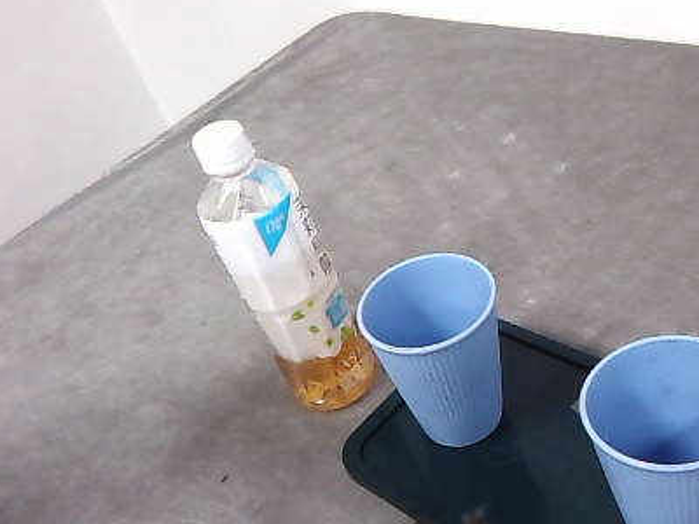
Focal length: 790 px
How wide do my fingers need to spread to hold the pale tea bottle?
A. 10.6 centimeters
B. 5.7 centimeters
C. 3.1 centimeters
D. 1.7 centimeters
B
How long is the pale tea bottle at its longest point?
A. 20.9 centimeters
B. 37.0 centimeters
A
what depth is the pale tea bottle at
A. 25.9 centimeters
B. 13.8 centimeters
C. 48.6 centimeters
C
